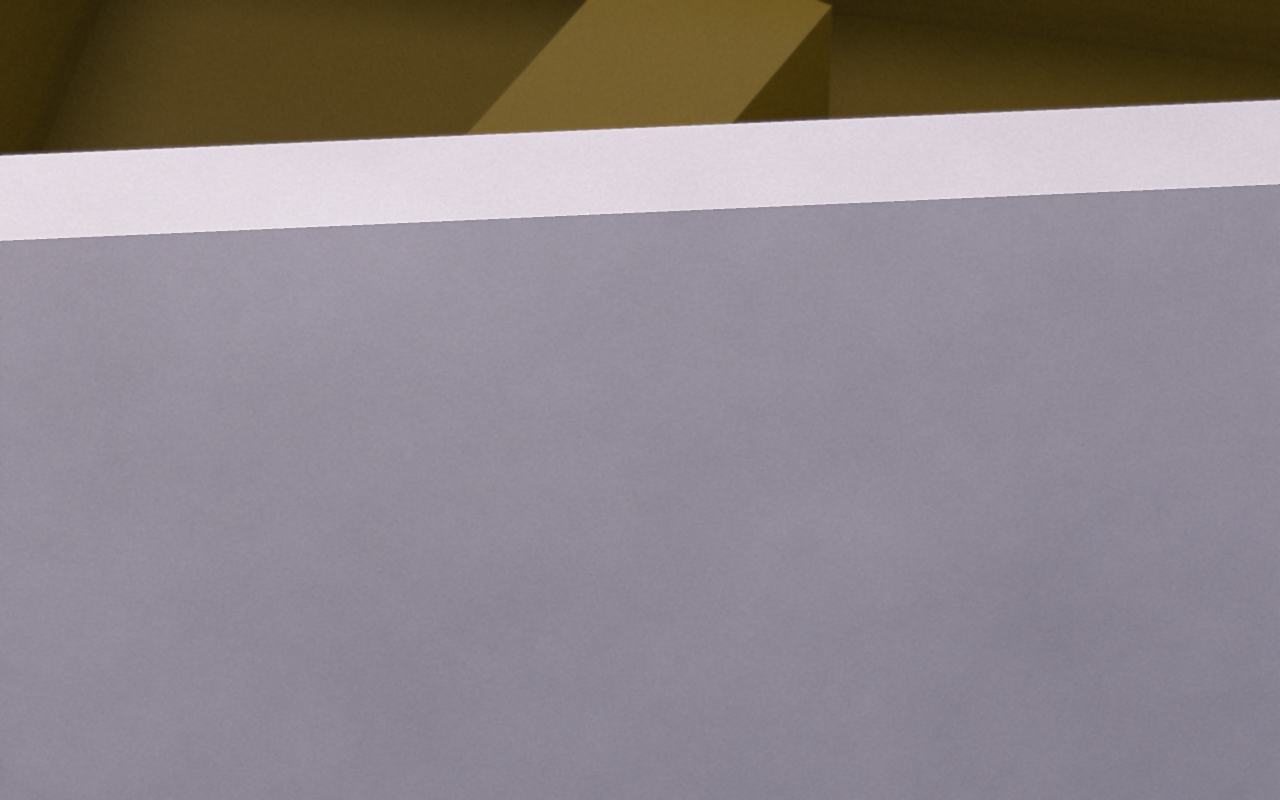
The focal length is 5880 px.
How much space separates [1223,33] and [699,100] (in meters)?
0.189

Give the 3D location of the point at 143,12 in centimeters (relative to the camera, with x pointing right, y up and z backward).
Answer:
(-15.1, 11.8, -178.4)

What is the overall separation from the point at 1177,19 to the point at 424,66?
0.741 feet

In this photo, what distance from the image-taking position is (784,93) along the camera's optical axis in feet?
5.513

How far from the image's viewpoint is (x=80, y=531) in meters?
0.925

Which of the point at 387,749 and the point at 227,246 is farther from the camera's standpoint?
the point at 387,749

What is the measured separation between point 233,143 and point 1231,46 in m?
0.300

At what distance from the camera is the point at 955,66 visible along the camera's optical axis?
69.45 inches

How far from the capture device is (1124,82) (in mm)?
1758

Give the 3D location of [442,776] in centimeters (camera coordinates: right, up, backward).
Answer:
(-3.3, -6.2, -96.8)

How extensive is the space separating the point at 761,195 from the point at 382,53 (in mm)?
885

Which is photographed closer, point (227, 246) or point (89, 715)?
point (227, 246)

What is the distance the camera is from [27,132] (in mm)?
1715

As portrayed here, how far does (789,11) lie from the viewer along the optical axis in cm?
168.9

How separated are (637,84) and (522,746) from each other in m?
0.715

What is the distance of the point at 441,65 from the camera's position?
1765mm

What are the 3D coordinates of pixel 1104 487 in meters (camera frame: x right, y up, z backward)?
(0.074, -0.014, -0.934)

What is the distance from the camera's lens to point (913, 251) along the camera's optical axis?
0.898 metres

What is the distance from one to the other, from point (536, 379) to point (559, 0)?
88.5cm

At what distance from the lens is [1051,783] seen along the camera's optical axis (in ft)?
3.211
